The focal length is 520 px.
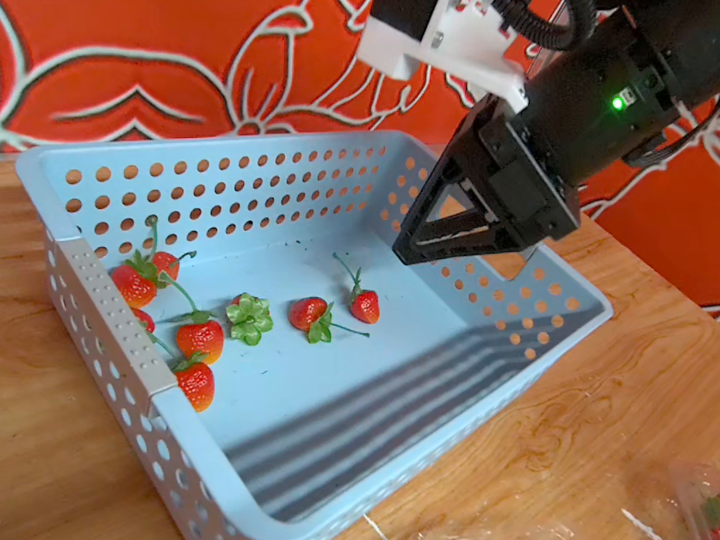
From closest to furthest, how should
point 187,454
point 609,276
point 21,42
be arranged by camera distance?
1. point 187,454
2. point 21,42
3. point 609,276

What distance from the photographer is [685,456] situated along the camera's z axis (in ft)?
1.309

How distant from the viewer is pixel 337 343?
1.112ft

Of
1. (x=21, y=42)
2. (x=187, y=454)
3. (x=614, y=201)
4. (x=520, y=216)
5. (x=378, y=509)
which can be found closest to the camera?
(x=187, y=454)

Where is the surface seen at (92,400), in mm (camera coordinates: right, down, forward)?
(-133, 61, 244)

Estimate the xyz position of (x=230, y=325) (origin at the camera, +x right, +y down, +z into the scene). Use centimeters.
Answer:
(-8.0, 3.3, 31.2)

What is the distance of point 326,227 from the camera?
16.59 inches

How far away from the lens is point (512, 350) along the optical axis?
1.280ft

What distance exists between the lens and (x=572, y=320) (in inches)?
14.02

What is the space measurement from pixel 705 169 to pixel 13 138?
729 mm

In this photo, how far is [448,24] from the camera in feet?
0.873

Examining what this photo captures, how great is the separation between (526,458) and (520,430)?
2.2 centimetres

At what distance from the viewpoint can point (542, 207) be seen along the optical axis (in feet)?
0.908

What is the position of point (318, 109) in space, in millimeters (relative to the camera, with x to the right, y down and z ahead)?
(-45, -155, 563)

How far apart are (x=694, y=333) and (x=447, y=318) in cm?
32.1

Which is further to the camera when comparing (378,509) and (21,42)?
(21,42)

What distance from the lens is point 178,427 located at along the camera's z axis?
16.0 centimetres

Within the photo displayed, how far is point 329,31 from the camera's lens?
1.697 ft

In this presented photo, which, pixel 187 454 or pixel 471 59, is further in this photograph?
pixel 471 59

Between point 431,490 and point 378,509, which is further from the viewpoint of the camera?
point 431,490

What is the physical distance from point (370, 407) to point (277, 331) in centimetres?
7.4

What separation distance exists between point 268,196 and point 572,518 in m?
0.271

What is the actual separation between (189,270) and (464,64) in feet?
0.652
